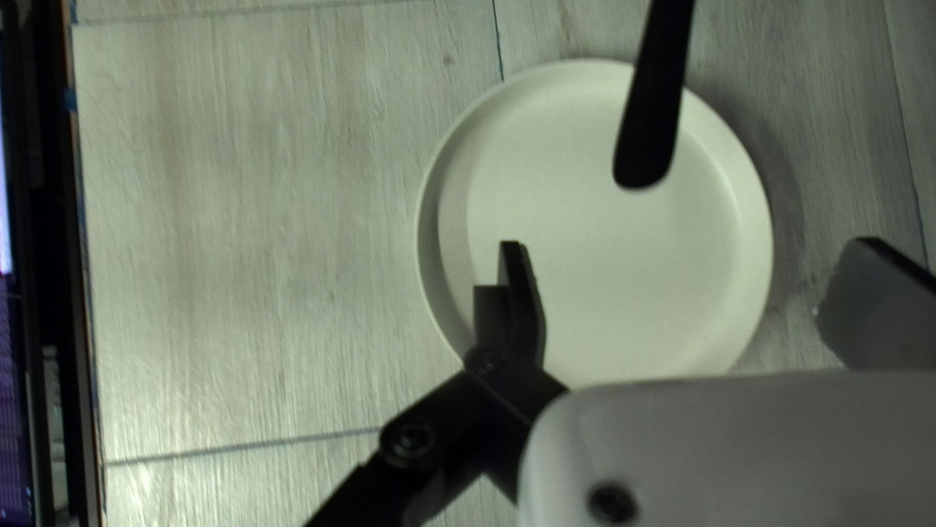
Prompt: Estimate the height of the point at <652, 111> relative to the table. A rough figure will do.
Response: 21 cm

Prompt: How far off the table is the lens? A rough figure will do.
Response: 38 cm

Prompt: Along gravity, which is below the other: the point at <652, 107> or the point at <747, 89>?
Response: the point at <747, 89>

